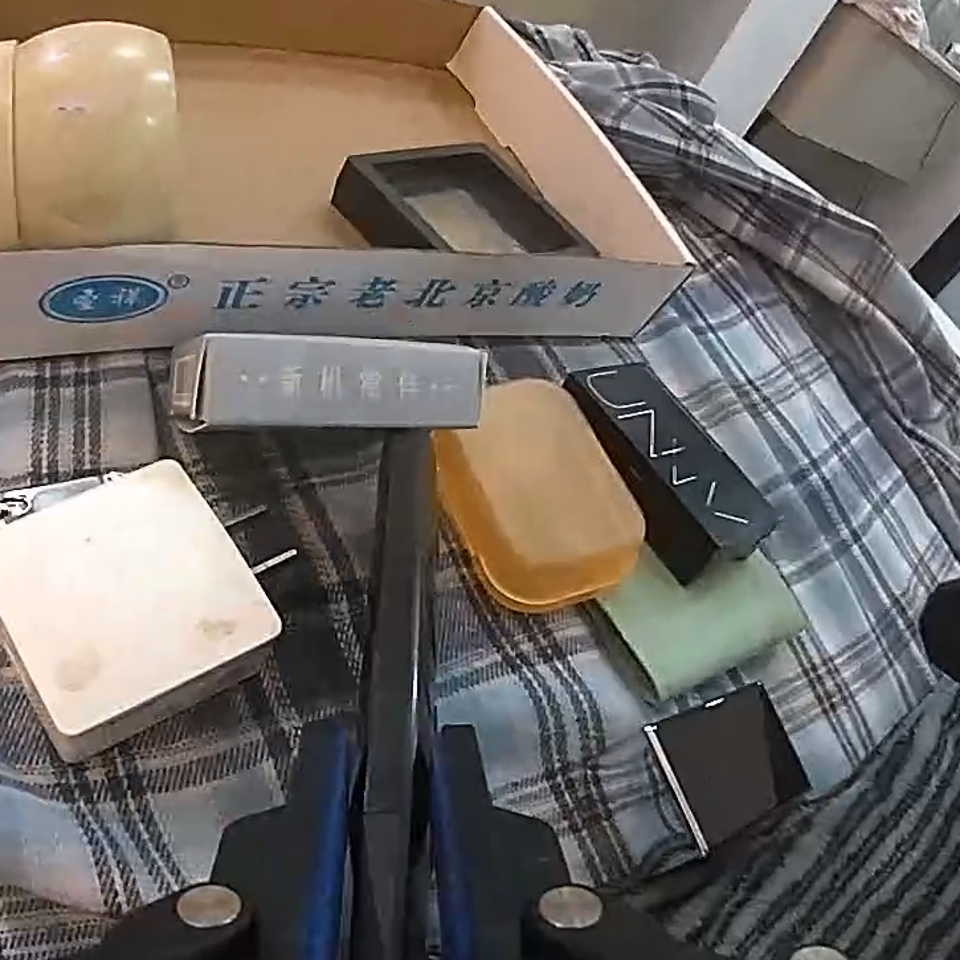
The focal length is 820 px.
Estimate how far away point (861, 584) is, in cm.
25.7
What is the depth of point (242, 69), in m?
0.295
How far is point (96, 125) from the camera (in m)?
0.158
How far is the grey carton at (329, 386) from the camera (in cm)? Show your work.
True size ≈ 1.9 cm
Opposite edges: (329, 336), (329, 428)
Apparent size = 428 - 336 = 92 px
Distance from the camera = focal length · true size / apparent size = 820 · 1.9 / 92 = 16.9 cm
